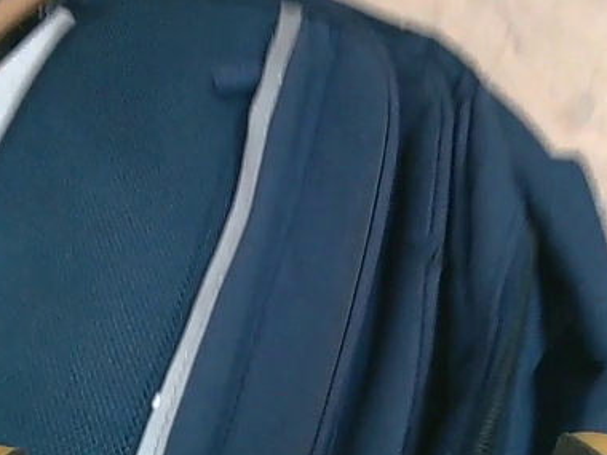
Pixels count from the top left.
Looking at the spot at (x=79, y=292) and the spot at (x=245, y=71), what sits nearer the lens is the spot at (x=79, y=292).
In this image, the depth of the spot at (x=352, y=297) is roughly 20 centimetres.
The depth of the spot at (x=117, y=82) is 26 centimetres.
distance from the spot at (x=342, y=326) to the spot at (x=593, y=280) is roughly 8 centimetres
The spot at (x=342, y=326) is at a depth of 20 centimetres.
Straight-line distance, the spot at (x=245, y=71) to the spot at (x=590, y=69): 18 centimetres.
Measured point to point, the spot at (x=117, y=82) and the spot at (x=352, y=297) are 14 centimetres apart.
